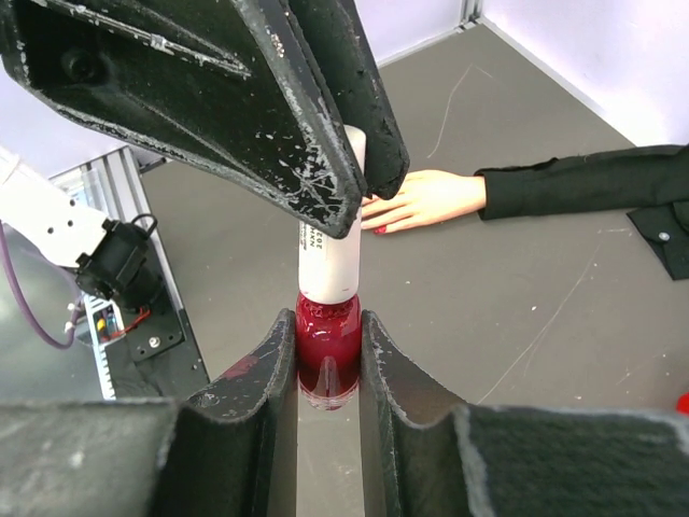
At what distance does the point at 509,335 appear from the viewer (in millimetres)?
518

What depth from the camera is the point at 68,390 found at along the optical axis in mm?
543

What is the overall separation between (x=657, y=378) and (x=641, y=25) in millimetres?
481

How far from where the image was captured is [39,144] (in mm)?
680

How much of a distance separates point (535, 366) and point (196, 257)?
482 millimetres

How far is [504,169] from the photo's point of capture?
576 millimetres

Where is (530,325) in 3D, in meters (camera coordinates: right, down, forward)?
(0.231, 0.079, 0.521)

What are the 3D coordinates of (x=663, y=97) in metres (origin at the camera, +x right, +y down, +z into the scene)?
(0.462, -0.238, 0.603)

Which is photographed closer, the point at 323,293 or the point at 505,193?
the point at 323,293

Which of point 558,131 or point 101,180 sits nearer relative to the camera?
point 558,131

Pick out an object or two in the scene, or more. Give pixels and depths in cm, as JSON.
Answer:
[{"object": "white cap", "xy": [331, 252], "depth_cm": 10.6}, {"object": "small red polish bottle", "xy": [326, 344], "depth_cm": 11.8}, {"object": "black sleeve", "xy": [582, 184], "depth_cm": 56.5}]

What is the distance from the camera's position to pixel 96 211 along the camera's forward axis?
0.461 meters

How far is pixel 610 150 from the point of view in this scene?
63.8 centimetres

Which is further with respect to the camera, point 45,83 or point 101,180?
point 101,180

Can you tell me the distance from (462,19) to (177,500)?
1.025 meters

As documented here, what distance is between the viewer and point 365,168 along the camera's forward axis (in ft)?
0.331

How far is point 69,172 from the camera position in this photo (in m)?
0.734

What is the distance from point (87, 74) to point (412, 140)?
0.634m
